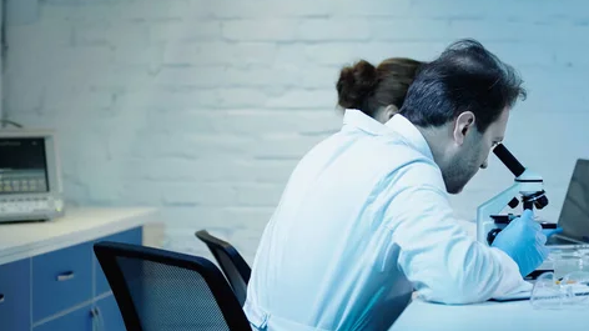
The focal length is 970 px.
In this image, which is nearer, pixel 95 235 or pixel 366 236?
pixel 366 236

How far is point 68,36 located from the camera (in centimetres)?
421

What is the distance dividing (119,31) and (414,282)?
2.56 metres

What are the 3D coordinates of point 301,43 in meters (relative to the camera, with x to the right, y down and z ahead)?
(0.03, -0.51, 4.04)

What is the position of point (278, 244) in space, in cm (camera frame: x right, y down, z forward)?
(-3, 17, 209)

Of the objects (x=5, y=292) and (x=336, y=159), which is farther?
(x=5, y=292)

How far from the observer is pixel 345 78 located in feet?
10.7

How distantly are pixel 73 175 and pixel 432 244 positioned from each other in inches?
105

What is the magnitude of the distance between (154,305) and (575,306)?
2.85 feet

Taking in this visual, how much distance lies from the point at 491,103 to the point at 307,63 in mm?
1885

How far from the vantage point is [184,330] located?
1949 millimetres

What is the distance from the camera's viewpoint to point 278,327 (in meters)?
2.04

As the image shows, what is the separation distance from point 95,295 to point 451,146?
181 centimetres

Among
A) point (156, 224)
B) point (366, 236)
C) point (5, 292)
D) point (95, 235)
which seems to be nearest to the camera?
point (366, 236)

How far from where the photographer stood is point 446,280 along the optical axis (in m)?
1.93

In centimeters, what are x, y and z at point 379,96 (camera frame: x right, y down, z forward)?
(28, -22, 316)

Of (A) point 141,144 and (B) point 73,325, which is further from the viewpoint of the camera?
(A) point 141,144

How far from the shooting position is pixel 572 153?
389 centimetres

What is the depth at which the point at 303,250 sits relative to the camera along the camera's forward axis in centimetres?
203

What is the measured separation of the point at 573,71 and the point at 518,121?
0.97 ft

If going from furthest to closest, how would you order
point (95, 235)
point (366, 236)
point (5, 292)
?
point (95, 235), point (5, 292), point (366, 236)

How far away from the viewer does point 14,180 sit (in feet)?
11.6

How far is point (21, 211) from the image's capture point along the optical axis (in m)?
3.51
